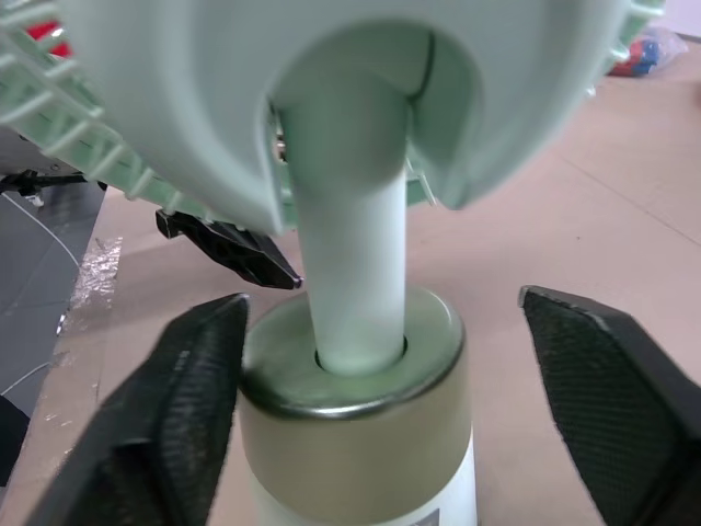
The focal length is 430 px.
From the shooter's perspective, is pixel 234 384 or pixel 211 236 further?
pixel 211 236

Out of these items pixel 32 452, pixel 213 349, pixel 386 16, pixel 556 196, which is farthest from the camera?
pixel 556 196

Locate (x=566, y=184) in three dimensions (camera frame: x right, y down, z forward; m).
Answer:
(0.165, -0.059, 0.329)

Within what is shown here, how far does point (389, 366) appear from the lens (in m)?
0.094

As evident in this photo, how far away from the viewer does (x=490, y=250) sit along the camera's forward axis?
272mm

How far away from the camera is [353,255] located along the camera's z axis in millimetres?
74

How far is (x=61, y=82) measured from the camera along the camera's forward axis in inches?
3.27

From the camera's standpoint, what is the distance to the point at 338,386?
3.54 inches

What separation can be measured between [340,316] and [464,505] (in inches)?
2.76

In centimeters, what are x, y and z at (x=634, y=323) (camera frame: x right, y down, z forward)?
(4.8, 1.0, 7.2)

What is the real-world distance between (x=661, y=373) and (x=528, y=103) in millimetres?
44

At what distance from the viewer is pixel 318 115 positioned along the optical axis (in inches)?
2.37

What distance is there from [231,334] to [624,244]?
0.879ft

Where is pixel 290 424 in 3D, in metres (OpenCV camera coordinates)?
(-0.012, 0.033, 0.087)

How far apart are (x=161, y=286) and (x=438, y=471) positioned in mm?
220

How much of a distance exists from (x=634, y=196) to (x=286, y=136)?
1.076ft

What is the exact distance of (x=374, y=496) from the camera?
0.303 ft

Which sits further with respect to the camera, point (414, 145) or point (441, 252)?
point (441, 252)

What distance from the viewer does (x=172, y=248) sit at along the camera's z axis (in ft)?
0.977

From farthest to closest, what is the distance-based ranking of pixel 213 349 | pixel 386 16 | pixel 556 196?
pixel 556 196 → pixel 213 349 → pixel 386 16

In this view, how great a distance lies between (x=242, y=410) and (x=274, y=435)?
11 millimetres

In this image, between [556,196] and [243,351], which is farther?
[556,196]

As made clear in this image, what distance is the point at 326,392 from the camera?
0.291 ft
